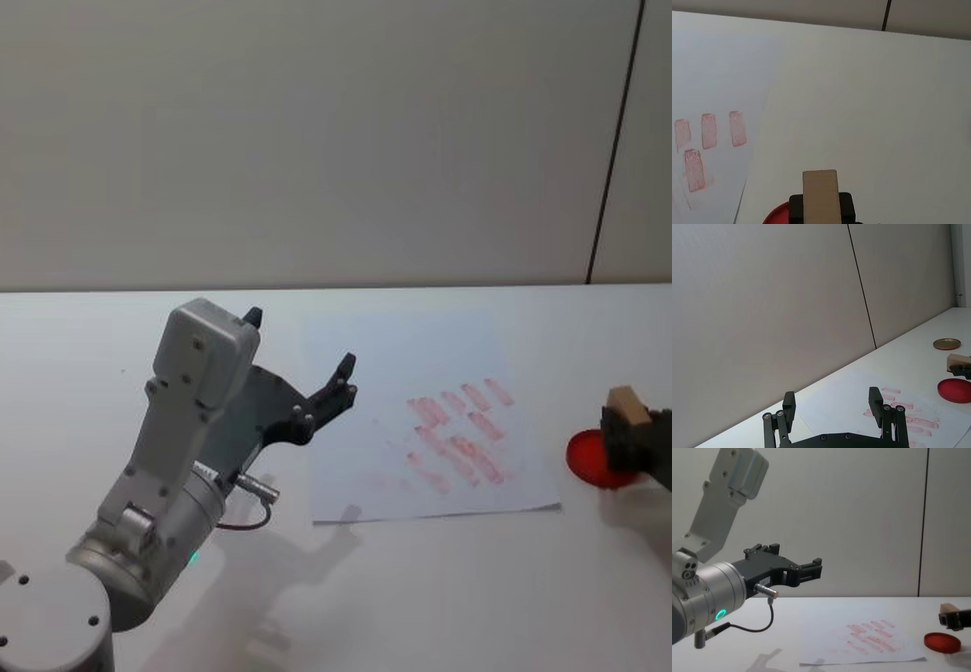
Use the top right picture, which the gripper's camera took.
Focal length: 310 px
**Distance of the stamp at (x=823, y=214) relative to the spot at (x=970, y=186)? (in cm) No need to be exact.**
That's roughly 17 centimetres.

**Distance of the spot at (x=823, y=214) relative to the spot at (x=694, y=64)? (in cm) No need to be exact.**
That's roughly 26 centimetres.

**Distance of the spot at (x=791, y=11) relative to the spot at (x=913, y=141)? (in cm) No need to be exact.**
That's roughly 23 centimetres.

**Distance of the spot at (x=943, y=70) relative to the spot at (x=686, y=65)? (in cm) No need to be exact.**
That's roughly 29 centimetres.

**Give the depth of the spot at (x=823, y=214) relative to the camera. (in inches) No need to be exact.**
Looks like 6 inches.

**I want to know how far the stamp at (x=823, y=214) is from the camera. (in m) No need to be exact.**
About 0.15 metres.

